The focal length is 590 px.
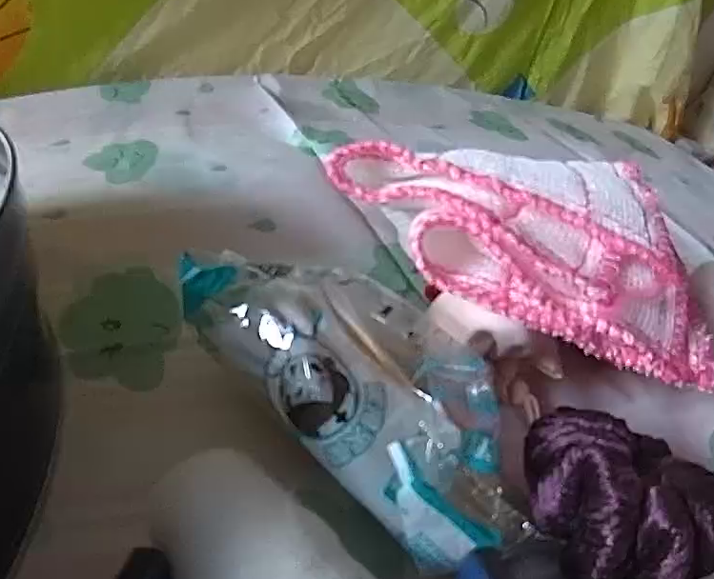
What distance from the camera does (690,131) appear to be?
65.7cm

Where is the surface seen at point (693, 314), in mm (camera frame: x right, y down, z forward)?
(115, 3, 176)

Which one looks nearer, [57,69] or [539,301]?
[539,301]

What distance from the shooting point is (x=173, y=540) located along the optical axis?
107 mm

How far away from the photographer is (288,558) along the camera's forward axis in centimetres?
10.0

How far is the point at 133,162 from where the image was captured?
306mm

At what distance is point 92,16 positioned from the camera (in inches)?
14.93

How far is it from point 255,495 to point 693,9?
67.3 cm

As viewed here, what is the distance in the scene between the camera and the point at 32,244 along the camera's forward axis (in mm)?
229

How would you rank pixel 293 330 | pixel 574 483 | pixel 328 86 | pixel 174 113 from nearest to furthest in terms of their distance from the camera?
pixel 574 483, pixel 293 330, pixel 174 113, pixel 328 86

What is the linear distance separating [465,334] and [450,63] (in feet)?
1.44

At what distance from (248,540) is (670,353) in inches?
5.18

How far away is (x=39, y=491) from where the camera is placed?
0.13m

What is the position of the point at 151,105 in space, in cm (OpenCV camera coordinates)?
(-14.6, -14.1, 39.7)

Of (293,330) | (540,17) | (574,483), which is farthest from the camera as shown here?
(540,17)

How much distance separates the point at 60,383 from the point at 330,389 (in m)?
0.09

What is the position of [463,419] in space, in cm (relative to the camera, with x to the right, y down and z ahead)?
(2.4, 2.9, 12.8)

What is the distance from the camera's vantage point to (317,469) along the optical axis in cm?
15.3

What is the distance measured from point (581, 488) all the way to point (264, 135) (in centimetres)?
30.0

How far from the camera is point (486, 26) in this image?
0.52m

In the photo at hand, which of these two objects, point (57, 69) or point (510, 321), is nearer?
point (510, 321)
